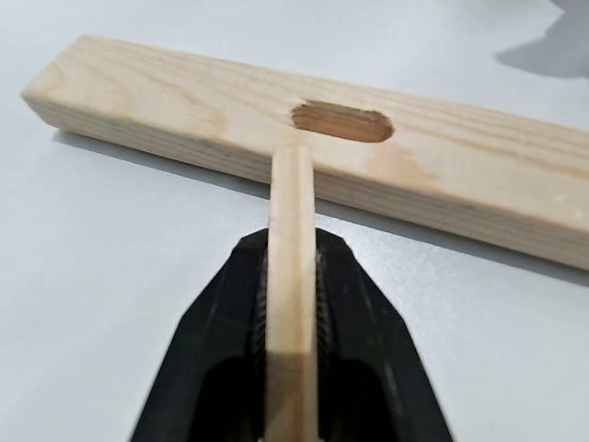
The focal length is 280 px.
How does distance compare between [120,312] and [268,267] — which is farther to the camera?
[120,312]

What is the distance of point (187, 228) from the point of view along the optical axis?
0.108 m

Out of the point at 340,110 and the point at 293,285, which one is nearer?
the point at 293,285

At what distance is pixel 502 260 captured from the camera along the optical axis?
9.9 cm

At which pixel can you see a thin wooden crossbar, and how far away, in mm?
(292, 211), 76 mm

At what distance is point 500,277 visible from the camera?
0.097m

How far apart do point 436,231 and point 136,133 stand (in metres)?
0.120

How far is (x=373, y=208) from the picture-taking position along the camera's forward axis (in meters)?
0.097

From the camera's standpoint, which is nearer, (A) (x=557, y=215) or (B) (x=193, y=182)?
(A) (x=557, y=215)

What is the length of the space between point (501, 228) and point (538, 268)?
29mm

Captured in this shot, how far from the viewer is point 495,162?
0.295ft

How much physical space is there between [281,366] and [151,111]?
99mm

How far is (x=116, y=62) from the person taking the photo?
0.118 metres

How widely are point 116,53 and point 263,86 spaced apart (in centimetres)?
6.9

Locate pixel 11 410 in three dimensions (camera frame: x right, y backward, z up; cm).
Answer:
(-9.0, -8.6, -5.7)

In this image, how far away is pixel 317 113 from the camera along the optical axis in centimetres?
10.8

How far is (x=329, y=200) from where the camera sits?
0.339 feet

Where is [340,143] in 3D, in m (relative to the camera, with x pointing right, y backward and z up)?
(0.016, -0.096, 0.030)
